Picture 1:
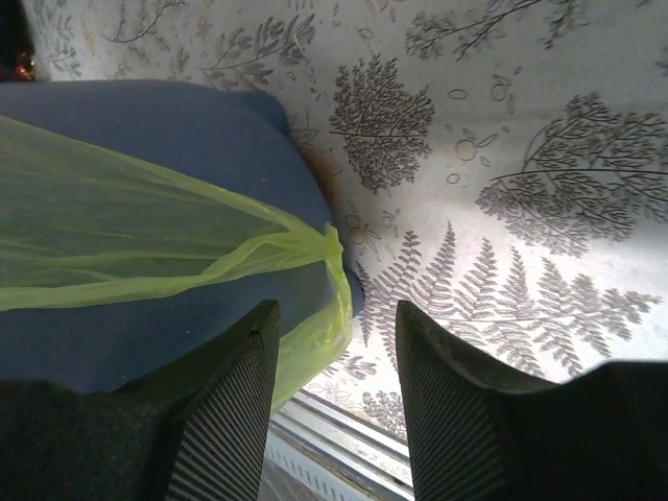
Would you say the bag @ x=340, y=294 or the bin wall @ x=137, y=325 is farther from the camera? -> bag
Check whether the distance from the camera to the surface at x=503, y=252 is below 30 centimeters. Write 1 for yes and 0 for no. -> 1
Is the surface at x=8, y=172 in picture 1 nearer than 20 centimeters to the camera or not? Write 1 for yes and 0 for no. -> 1
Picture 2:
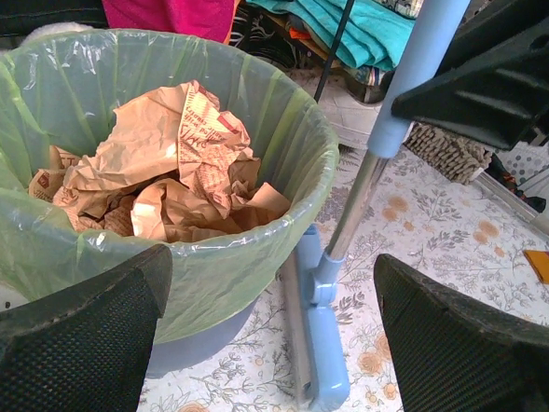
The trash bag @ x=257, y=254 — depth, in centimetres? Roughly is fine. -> 21
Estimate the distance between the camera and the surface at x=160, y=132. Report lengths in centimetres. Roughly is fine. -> 27
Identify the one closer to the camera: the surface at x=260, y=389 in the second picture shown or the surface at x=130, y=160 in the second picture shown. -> surface at x=130, y=160 in the second picture shown
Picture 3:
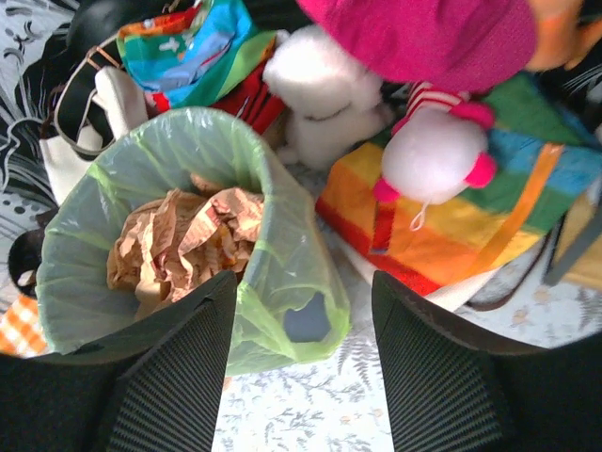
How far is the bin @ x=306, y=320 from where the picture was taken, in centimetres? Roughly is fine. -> 35
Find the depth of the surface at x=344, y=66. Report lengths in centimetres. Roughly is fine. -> 42
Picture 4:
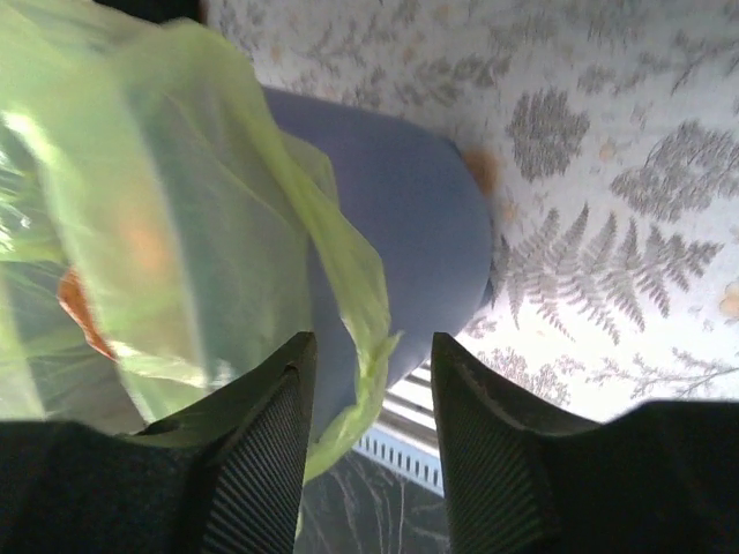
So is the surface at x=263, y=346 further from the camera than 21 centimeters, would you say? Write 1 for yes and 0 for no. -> 0
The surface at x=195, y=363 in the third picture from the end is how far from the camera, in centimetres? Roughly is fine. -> 40
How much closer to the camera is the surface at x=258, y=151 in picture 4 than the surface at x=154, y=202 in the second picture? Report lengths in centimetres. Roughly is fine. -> 11
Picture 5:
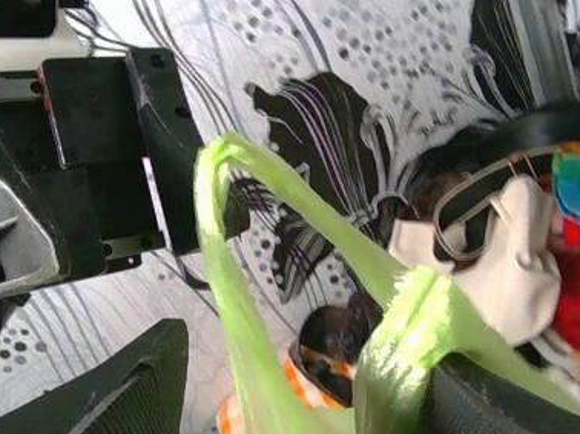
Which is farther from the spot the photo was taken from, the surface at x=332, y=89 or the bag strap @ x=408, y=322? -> surface at x=332, y=89
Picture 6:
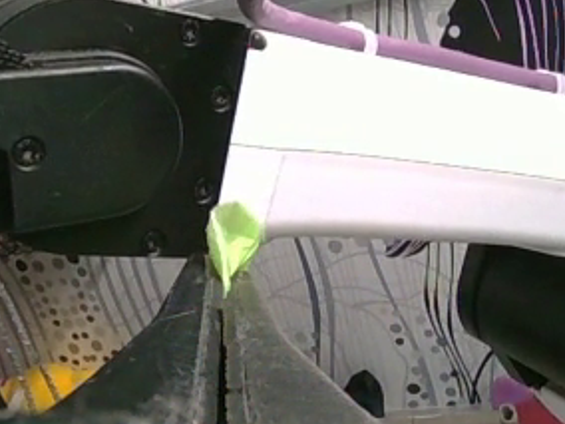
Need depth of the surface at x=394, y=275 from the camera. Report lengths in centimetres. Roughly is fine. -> 82
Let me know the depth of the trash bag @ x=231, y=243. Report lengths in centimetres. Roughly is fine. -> 15
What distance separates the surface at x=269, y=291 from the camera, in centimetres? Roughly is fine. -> 86
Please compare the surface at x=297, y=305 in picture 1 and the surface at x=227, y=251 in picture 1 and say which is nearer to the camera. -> surface at x=227, y=251 in picture 1
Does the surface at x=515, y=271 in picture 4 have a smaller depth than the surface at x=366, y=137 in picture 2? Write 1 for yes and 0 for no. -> 1
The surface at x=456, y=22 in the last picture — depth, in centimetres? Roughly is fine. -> 68
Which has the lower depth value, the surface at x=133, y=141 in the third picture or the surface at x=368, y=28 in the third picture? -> surface at x=368, y=28 in the third picture
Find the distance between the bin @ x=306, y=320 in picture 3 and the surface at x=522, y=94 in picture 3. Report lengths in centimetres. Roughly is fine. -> 35
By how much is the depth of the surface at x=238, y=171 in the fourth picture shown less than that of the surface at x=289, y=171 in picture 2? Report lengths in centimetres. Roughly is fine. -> 18
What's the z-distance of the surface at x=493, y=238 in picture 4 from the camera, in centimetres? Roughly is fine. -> 36
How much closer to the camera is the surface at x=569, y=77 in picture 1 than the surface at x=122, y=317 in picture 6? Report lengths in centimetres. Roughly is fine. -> 77
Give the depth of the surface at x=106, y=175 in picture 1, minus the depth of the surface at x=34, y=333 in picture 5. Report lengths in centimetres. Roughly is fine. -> -67
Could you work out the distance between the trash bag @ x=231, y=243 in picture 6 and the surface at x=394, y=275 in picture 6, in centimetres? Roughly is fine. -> 69
